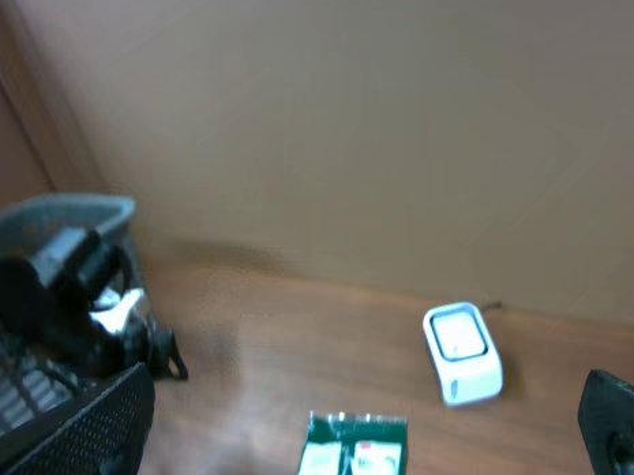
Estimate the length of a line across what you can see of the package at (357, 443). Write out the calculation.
Physical span: about 13.7 cm
Edge pixels: (306, 443), (405, 443)
Span in pixels = 405 - 306 = 99 px
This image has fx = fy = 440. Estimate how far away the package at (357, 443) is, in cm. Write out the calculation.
Distance from the camera = focal length * physical span / span in pixels = 440 * 13.7 / 99 = 60.9 cm
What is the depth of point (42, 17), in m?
0.853
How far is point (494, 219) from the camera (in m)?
0.716
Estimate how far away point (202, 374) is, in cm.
75.6
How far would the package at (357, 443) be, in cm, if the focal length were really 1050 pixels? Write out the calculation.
Distance from the camera = focal length * physical span / span in pixels = 1050 * 13.7 / 99 = 145.3 cm
